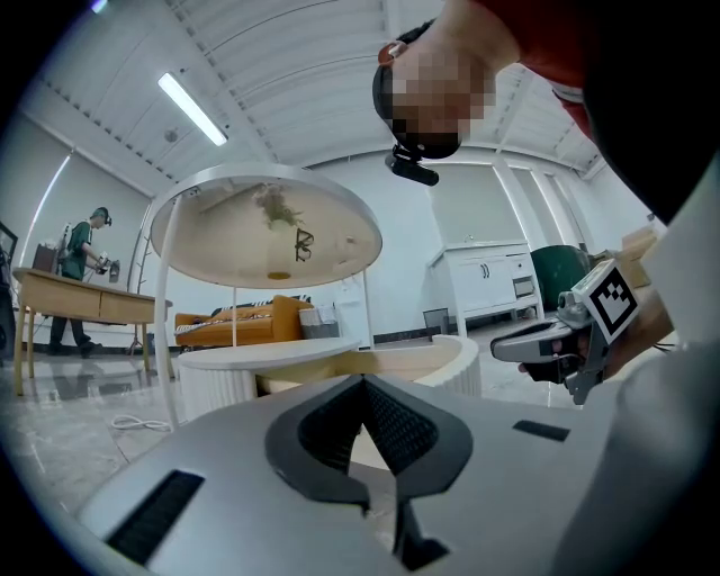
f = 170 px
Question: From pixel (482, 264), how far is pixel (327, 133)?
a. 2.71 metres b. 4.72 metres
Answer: a.

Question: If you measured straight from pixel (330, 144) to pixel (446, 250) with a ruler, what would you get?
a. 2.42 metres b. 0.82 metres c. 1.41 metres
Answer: a.

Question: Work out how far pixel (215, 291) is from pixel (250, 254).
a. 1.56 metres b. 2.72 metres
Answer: b.

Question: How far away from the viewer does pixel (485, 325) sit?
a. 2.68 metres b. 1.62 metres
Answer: b.

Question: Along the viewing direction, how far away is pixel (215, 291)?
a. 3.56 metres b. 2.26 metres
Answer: b.

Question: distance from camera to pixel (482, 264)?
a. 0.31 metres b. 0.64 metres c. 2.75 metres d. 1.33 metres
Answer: d.

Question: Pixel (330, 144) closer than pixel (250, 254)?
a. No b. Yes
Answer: a.

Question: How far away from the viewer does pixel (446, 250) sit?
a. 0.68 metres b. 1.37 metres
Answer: b.

